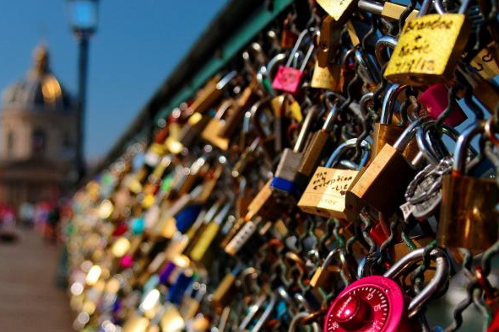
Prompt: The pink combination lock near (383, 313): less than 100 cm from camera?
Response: yes

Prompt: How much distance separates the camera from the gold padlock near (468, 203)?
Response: about 56 cm

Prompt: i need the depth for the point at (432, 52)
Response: about 57 cm

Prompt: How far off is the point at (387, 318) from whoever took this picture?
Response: about 61 cm

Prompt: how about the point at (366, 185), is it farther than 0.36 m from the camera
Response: yes

